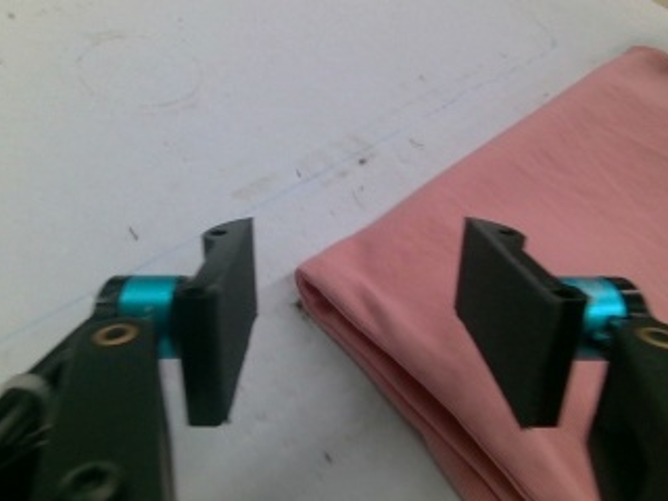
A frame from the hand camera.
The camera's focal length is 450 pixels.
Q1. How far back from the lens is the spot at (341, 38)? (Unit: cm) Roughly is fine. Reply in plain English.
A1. The distance from the camera to the spot at (341, 38) comes out to 25 centimetres.

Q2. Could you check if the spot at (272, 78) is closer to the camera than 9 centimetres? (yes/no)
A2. No.

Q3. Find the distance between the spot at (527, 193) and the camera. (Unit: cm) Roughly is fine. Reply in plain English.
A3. The spot at (527, 193) lies at roughly 20 centimetres from the camera.

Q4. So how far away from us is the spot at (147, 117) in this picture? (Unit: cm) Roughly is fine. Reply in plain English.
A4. From where the picture was taken, the spot at (147, 117) is about 17 centimetres away.

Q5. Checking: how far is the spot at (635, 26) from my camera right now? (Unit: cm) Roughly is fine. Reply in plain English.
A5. Relative to the camera, the spot at (635, 26) sits at a depth of 39 centimetres.

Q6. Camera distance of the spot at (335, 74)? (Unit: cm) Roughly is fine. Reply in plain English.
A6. The z-distance from the camera to the spot at (335, 74) is 22 centimetres.

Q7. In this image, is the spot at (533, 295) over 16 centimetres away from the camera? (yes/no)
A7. No.

